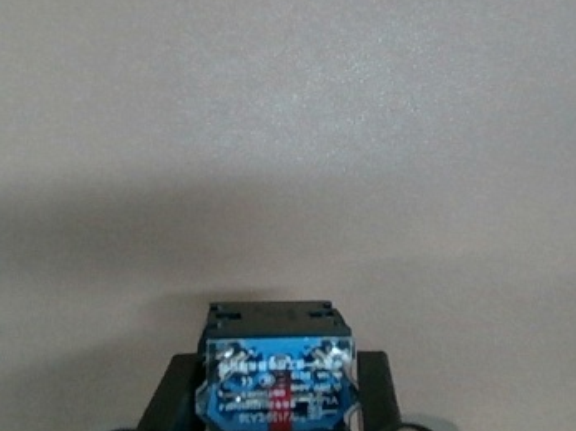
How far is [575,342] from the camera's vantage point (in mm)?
225

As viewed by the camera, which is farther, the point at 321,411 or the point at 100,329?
the point at 100,329

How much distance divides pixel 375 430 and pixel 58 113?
139mm

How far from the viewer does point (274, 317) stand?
0.16 meters

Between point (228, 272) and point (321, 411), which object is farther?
point (228, 272)

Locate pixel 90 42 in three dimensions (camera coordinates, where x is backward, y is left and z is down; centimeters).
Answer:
(-20.2, 6.3, -5.5)

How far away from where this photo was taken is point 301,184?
21.2cm

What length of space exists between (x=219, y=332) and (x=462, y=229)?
0.10 m

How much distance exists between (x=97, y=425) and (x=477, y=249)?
13.7 cm

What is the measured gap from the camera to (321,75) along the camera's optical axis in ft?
0.69

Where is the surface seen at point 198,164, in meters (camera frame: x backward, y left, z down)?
(-0.209, 0.029, -0.017)

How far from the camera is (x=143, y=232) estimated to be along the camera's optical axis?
21.0cm

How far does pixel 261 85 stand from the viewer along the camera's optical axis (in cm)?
20.8

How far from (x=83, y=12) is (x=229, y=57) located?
48 mm

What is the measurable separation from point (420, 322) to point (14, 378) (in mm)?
132

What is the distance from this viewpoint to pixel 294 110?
0.687 ft

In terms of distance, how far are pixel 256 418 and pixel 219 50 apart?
11.5cm

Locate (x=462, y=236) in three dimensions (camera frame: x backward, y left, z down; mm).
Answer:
(-218, -60, 7)

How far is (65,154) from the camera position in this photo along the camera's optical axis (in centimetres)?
20.6

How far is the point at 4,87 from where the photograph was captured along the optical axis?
20.2 centimetres
